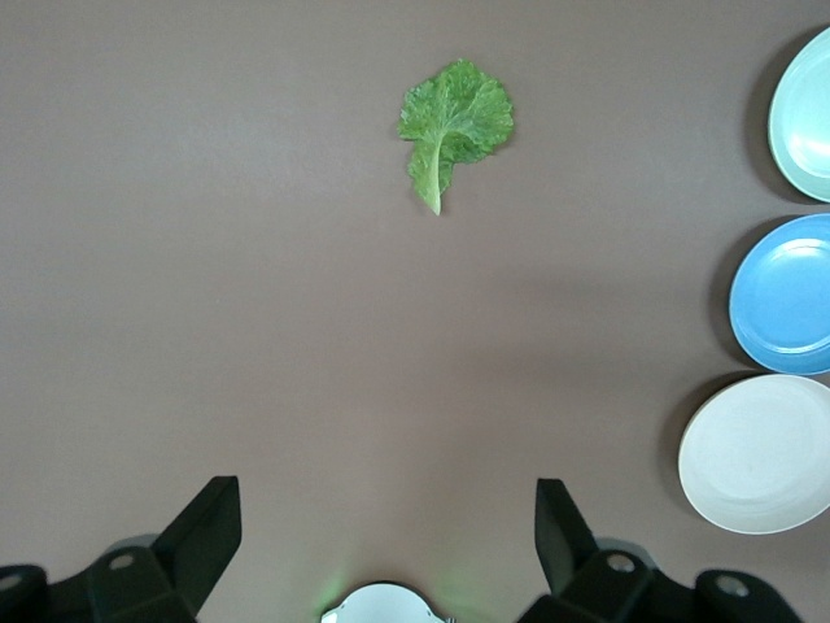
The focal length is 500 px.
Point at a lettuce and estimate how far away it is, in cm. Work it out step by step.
Position in the image: (457, 116)
Edges: (408, 169), (492, 77)
Size in the image = √((492 - 408)² + (169 - 77)²) = 125 px
Actual size ≈ 14.0 cm
Depth = focal length × actual size / size in the image = 500 × 14.0 / 125 = 56.0 cm
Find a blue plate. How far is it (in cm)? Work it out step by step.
Position in the image: (780, 299)
Edges: (779, 227), (779, 371)
Size in the image = 371 - 227 = 144 px
Actual size ≈ 18.1 cm
Depth = focal length × actual size / size in the image = 500 × 18.1 / 144 = 62.8 cm
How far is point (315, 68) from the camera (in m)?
0.583
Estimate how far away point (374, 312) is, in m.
0.645
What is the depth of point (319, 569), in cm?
73.1
